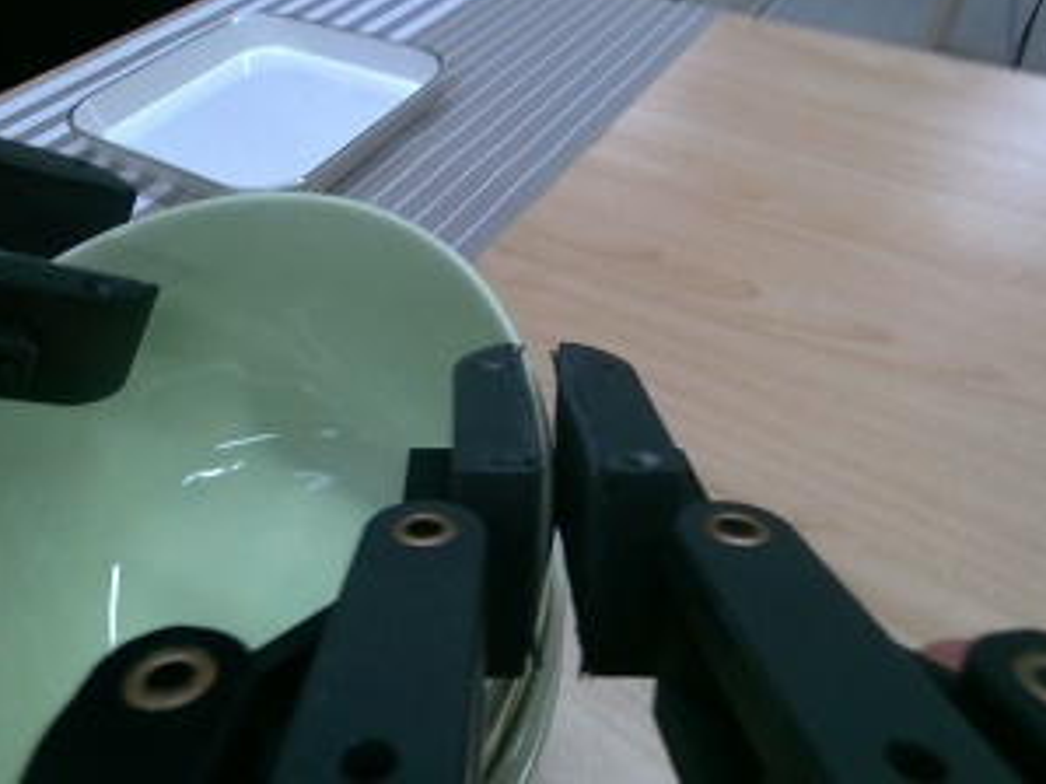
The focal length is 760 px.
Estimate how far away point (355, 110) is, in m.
0.40
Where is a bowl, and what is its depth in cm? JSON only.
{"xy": [29, 530], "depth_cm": 14.9}
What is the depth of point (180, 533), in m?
0.17
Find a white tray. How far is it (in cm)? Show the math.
Pixel: (260, 110)
Edge pixels: (82, 103), (428, 103)
Span in pixels = 428 - 82 = 346 px
Physical span: about 17.6 cm
Distance = focal length * physical span / span in pixels = 760 * 17.6 / 346 = 38.7 cm
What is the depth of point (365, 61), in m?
0.42
